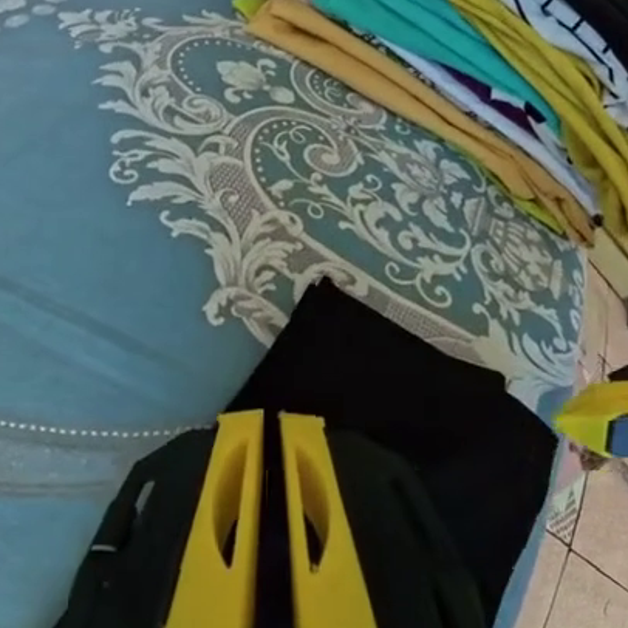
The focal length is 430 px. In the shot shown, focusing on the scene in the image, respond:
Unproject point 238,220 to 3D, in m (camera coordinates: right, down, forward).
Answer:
(-0.044, -0.057, 0.261)

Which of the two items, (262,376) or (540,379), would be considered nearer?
(262,376)

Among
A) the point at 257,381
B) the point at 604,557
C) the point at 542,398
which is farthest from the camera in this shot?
the point at 604,557

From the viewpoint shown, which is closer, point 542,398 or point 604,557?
point 542,398

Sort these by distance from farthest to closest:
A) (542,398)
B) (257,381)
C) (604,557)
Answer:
(604,557), (542,398), (257,381)

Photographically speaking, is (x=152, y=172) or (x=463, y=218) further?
(x=463, y=218)

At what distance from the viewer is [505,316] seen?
31.2cm

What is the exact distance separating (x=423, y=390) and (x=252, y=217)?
0.478 ft

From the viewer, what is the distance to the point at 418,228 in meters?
0.313

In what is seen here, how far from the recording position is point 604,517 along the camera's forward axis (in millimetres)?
1105

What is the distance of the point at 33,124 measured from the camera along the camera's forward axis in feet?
0.791

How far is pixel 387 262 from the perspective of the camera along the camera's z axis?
289mm

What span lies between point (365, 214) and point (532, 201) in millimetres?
183

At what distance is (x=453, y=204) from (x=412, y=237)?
0.063m

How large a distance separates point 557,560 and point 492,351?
107.4 centimetres

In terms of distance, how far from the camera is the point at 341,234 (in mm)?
284

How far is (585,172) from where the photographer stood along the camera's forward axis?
30.7 centimetres

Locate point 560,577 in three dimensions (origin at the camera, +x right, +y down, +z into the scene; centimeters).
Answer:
(71.8, 67.7, 95.4)

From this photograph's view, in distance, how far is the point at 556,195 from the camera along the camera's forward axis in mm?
353

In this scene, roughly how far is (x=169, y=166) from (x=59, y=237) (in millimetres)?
81

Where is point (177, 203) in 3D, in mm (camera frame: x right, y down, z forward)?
(-78, -68, 251)

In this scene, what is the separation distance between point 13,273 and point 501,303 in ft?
1.046

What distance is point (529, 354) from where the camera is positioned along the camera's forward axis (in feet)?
1.003
